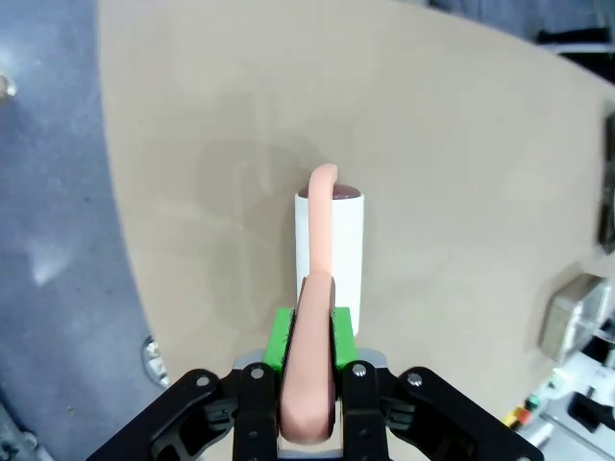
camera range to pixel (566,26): 1669 millimeters
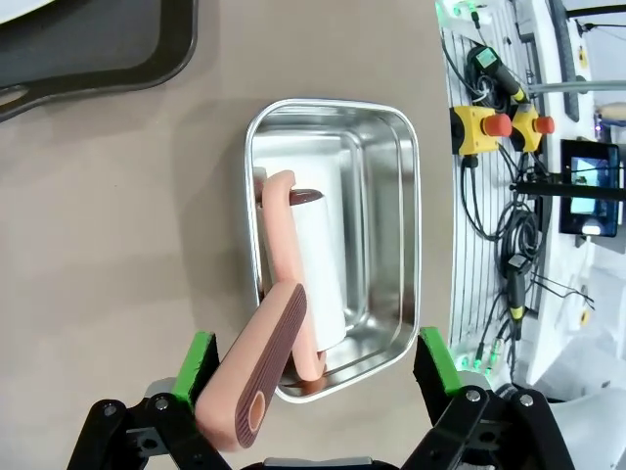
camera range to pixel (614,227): 693 millimeters
